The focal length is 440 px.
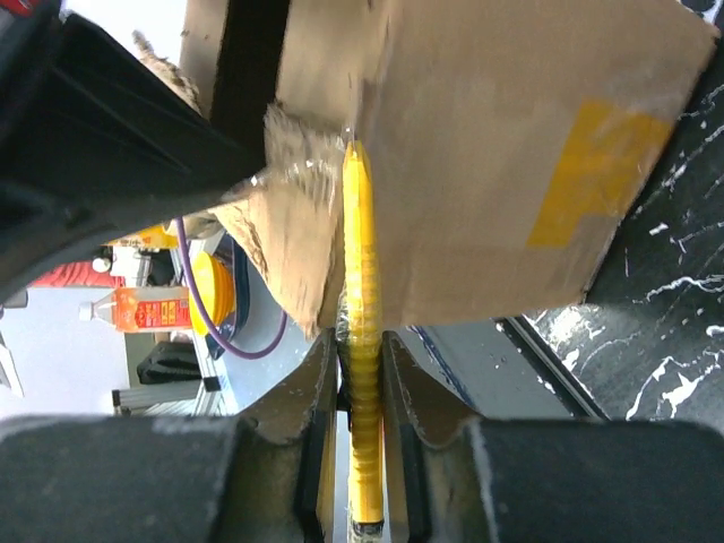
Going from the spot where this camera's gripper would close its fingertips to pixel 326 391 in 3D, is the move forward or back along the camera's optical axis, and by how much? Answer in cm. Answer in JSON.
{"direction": "back", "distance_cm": 5.9}

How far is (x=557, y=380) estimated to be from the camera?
0.27 metres

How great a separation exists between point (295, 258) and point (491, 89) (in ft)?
0.29

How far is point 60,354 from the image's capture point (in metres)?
1.99

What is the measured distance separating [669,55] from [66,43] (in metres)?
0.23

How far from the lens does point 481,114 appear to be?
0.503 feet

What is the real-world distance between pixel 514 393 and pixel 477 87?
0.21 metres

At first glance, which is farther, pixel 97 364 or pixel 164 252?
pixel 97 364

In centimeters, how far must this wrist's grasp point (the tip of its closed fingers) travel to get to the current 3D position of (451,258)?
5.4

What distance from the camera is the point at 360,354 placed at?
12.0 centimetres

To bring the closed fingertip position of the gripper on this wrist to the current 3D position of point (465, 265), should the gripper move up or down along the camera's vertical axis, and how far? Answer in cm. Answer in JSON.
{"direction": "up", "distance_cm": 2.4}

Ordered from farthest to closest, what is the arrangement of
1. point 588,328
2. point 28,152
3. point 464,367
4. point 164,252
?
point 164,252, point 464,367, point 588,328, point 28,152

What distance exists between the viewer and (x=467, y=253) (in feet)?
0.60

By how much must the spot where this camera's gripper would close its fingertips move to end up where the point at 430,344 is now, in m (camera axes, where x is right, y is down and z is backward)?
(0.052, 0.035, -0.202)

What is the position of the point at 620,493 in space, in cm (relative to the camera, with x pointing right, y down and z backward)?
(1.8, 1.5, -3.0)

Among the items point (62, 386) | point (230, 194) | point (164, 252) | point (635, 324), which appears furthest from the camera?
point (62, 386)

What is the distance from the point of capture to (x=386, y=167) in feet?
0.47

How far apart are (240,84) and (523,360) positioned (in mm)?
229

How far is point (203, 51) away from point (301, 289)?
0.12 m

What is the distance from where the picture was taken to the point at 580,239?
0.22 metres

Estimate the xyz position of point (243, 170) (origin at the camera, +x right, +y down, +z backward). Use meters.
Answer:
(-0.048, -0.042, -0.173)

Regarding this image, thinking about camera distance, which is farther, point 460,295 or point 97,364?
point 97,364

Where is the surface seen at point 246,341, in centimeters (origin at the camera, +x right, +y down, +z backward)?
(-18.1, 9.7, -66.6)

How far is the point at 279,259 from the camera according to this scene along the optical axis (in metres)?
0.17

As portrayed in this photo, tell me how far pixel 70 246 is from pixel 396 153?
4.06 inches

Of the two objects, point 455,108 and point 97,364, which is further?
point 97,364

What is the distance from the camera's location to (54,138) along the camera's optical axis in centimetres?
12.1
